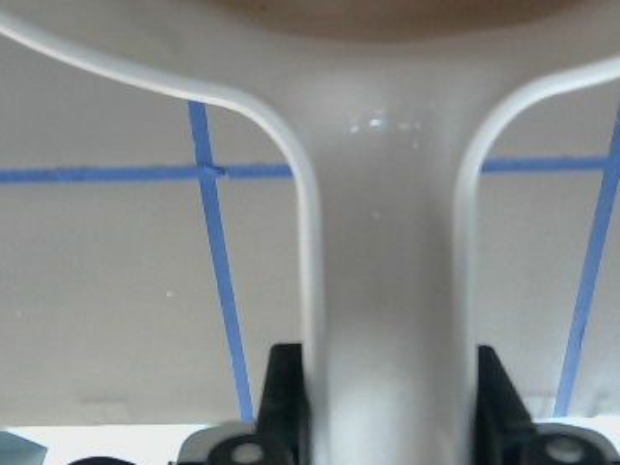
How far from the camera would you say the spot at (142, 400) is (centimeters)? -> Roughly 59.7 cm from the viewpoint.
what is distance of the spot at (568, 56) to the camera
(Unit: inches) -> I'd estimate 5.3 in.
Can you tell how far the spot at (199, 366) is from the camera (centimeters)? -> The camera is 57.3 cm from the spot at (199, 366).
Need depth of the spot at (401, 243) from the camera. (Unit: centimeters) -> Somewhere near 13.1 cm.
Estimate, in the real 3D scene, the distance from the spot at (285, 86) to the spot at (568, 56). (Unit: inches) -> Close to 1.9 in.
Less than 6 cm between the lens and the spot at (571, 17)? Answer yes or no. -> no
